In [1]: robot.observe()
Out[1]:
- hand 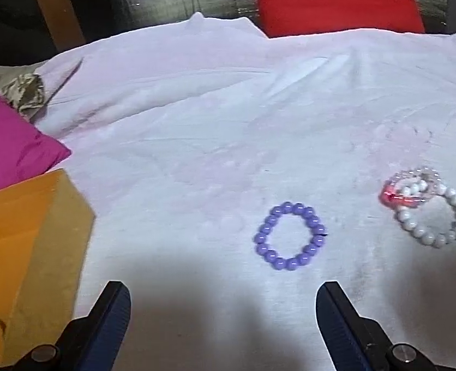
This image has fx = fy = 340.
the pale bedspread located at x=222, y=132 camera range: 15.2 inches
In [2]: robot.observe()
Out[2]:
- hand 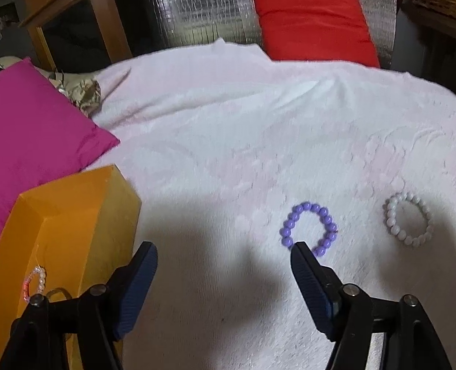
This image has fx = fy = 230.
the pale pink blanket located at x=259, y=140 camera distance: 11.8 inches
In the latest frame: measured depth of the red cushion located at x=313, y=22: 21.3 inches
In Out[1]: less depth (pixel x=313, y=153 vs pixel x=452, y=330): pixel x=452, y=330
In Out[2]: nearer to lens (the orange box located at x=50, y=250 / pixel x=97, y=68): the orange box located at x=50, y=250
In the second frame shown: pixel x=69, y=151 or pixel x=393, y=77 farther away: pixel x=393, y=77
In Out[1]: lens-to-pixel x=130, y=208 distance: 12.3 inches
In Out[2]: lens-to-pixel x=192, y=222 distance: 8.9 inches
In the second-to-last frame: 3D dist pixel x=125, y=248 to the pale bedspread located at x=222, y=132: 7.1 inches
